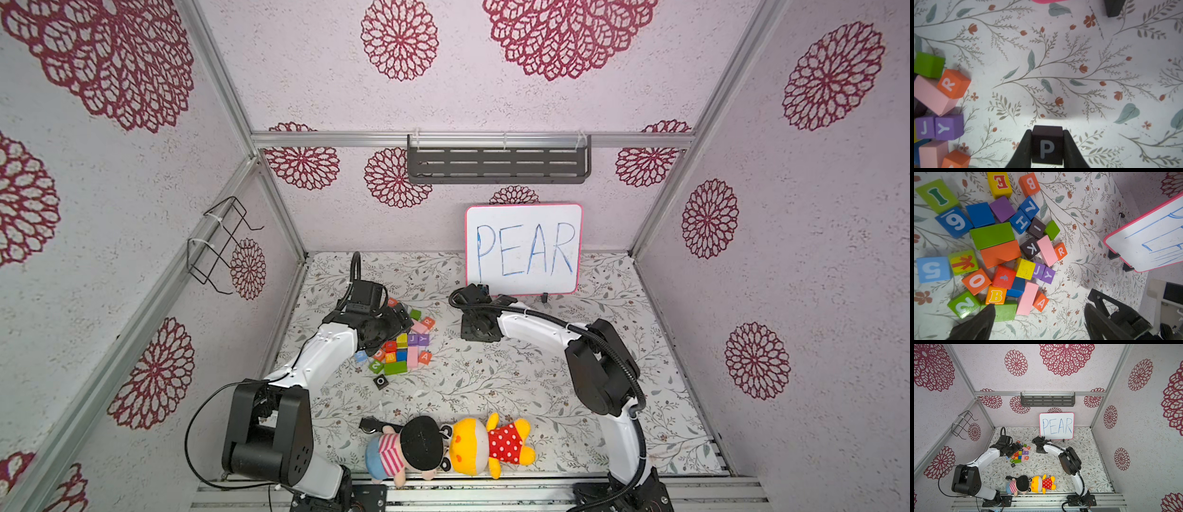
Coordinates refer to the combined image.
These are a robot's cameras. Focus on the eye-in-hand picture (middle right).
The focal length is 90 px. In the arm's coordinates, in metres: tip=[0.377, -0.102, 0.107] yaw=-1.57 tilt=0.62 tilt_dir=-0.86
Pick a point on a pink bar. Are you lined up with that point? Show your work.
Pink bar: at (1027, 298)
Going straight down, the gripper lands at: (1019, 280)
Error right in the picture ≈ 0.015 m
Error up in the picture ≈ -0.036 m
Picture right, in the arm's axes = (cos(yaw), sin(yaw)) = (cos(-1.57), sin(-1.57)) = (0.001, -1.000)
Picture up, in the arm's axes = (-sin(yaw), cos(yaw)) = (1.000, 0.001)
Move = error right × picture right + error up × picture up = 0.015 × (0.001, -1.000) + (-0.036) × (1.000, 0.001) = (-0.036, -0.015) m
Goal = tip + move = (0.377, -0.102) + (-0.036, -0.015) = (0.341, -0.117) m
Distance to move = √((-0.036)² + (-0.015)²) = 0.039 m
Lined up (within 0.02 m)? 0.039 ≥ 0.02, so no
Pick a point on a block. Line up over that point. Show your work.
Block: at (1041, 301)
Going straight down, the gripper lands at: (1019, 280)
Error right in the picture ≈ 0.047 m
Error up in the picture ≈ -0.050 m
Picture right, in the arm's axes = (cos(yaw), sin(yaw)) = (cos(-1.57), sin(-1.57)) = (0.001, -1.000)
Picture up, in the arm's axes = (-sin(yaw), cos(yaw)) = (1.000, 0.001)
Move = error right × picture right + error up × picture up = 0.047 × (0.001, -1.000) + (-0.050) × (1.000, 0.001) = (-0.050, -0.047) m
Goal = tip + move = (0.377, -0.102) + (-0.050, -0.047) = (0.327, -0.149) m
Distance to move = √((-0.050)² + (-0.047)²) = 0.069 m
Lined up before moving (within 0.02 m)? 0.069 ≥ 0.02, so no
